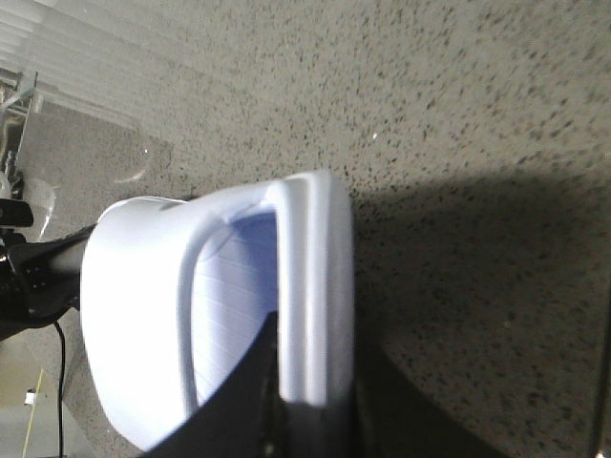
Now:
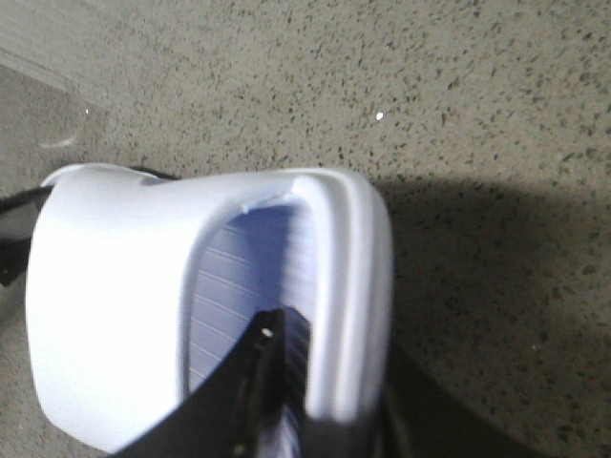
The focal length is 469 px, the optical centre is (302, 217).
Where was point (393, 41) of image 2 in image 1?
[383, 71]
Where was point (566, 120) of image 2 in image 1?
[519, 129]
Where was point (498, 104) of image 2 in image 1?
[466, 119]
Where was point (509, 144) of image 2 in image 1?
[476, 152]
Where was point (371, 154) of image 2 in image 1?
[370, 169]
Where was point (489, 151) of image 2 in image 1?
[460, 160]
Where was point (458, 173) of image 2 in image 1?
[438, 180]
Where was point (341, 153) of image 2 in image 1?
[346, 170]
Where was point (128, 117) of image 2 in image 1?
[178, 153]
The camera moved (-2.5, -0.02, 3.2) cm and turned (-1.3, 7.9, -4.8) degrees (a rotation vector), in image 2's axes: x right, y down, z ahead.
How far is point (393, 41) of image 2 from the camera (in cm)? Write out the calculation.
Match in image 1: (383, 71)
Lens distortion: small
With the camera's turn undone = (383, 71) rotated by (1.3, -7.9, 4.8) degrees = (330, 66)
Parallax in x = 330 − 393 = -63 px
Pixels from centre = 330 − 302 = 28 px
Depth = (focal length × move right − pixels from centre × move ahead) / parallax = (469 × (-2.5) − 28 × 3.2) / (-63) = (-1172.5 − 89.6) / (-63) = -1262.1 / (-63) = 20.0 cm
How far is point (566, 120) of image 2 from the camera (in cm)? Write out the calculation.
Match in image 1: (519, 129)
Lens distortion: small
With the camera's turn undone = (519, 129) rotated by (1.3, -7.9, 4.8) degrees = (452, 138)
Parallax in x = 452 − 566 = -114 px
Pixels from centre = 452 − 302 = 150 px
Depth = (focal length × move right − pixels from centre × move ahead) / parallax = (469 × (-2.5) − 150 × 3.2) / (-114) = (-1172.5 − 480) / (-114) = -1652.5 / (-114) = 14.5 cm
